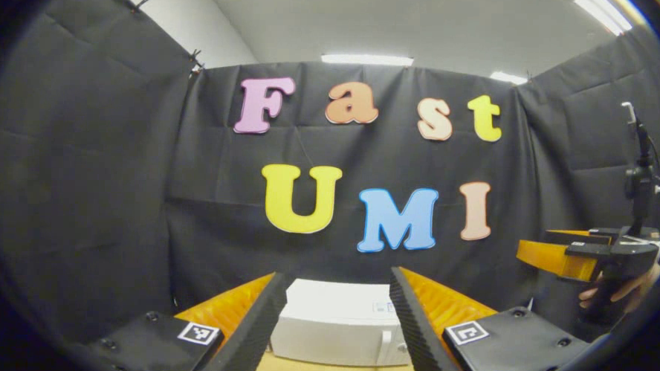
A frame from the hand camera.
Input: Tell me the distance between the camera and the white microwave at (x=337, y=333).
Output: ~53.4 cm.
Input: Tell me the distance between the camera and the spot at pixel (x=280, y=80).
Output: ~114.0 cm.
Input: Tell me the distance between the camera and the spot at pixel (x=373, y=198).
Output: ~104.6 cm.
